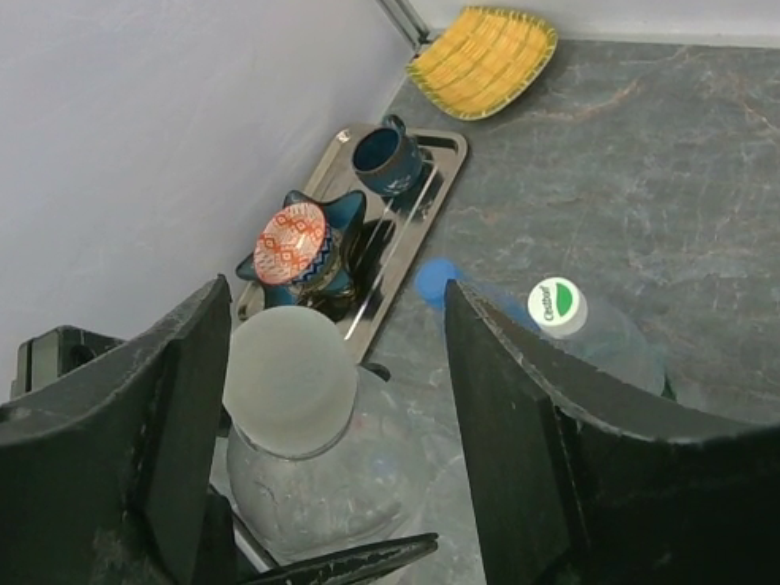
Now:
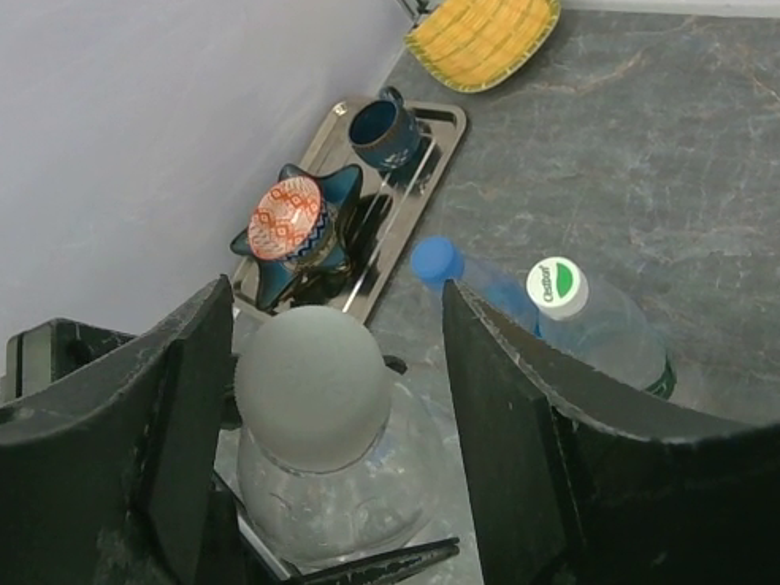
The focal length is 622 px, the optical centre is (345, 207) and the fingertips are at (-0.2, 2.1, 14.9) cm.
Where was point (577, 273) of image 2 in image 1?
[577, 293]
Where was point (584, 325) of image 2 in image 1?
[584, 345]
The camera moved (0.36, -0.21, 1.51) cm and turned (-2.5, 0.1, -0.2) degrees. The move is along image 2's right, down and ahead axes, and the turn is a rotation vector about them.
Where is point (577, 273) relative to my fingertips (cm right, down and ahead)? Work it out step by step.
Same point in image 1: (577, 293)
Lens distortion: small
Without the rotation = (577, 293) rotated by (2.5, -0.1, 0.2) degrees = (574, 266)
Parallax in y = 266 − 273 = -7 px, too small to triangulate
Depth by eye ≈ 34.6 cm
Right of the camera = (x − centre x) × depth ÷ focal length = (577 − 345) × 34.6 ÷ 622 = 12.9 cm
Down from the camera = (y − centre y) × depth ÷ focal length = (273 − 207) × 34.6 ÷ 622 = 3.7 cm
From the fingertips = (right, down, depth) − fingertips = (12.9, 3.7, 34.6) − (-0.2, 2.1, 14.9) = (13.1, 1.6, 19.7) cm
Between the fingers? no
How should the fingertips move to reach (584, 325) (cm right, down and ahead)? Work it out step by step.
Same point in image 1: (584, 345)
Lens distortion: small
Without the rotation = (584, 345) rotated by (2.5, -0.1, 0.2) degrees = (580, 318)
Parallax in y = 318 − 325 = -7 px, too small to triangulate
Depth by eye ≈ 36.9 cm
Right of the camera = (x − centre x) × depth ÷ focal length = (584 − 345) × 36.9 ÷ 622 = 14.2 cm
Down from the camera = (y − centre y) × depth ÷ focal length = (325 − 207) × 36.9 ÷ 622 = 7.0 cm
From the fingertips = (right, down, depth) − fingertips = (14.2, 7.0, 36.9) − (-0.2, 2.1, 14.9) = (14.4, 4.9, 22.0) cm
Between the fingers? no
